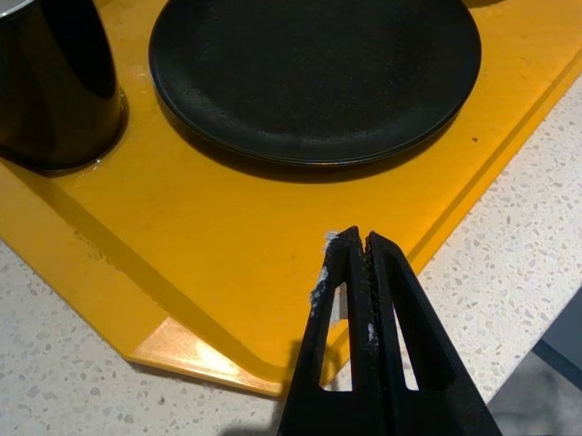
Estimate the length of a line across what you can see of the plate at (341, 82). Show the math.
True size ~ 19.0 cm
Opposite edges: (154, 82), (474, 82)
Size in pixels = 474 - 154 = 320 px
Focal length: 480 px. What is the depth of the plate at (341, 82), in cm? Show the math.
Depth = focal length * true size / size in pixels = 480 * 19.0 / 320 = 28.5 cm
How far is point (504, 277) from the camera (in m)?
0.247
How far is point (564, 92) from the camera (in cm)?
30.3
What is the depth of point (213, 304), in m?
0.238
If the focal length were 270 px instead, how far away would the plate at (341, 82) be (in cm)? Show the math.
Depth = focal length * true size / size in pixels = 270 * 19.0 / 320 = 16.0 cm
